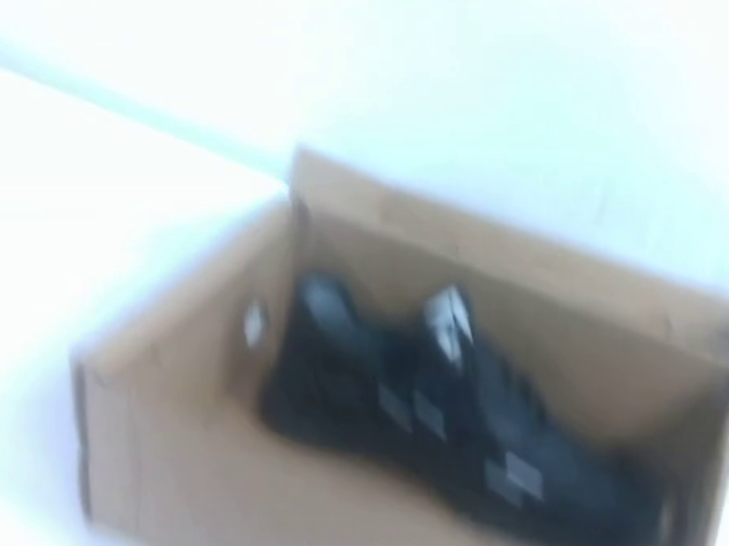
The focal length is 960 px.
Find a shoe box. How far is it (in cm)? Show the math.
Location: (217, 495)
Endpoints: (123, 322), (715, 528)
Size in the image = √((715 − 123)² + (528 − 322)²) = 627 px
Physical size ≈ 31.7 cm
Depth = focal length × physical size / size in the image = 960 × 31.7 / 627 = 48.5 cm
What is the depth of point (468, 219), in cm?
68.3
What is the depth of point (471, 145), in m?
0.796
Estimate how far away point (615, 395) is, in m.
0.630
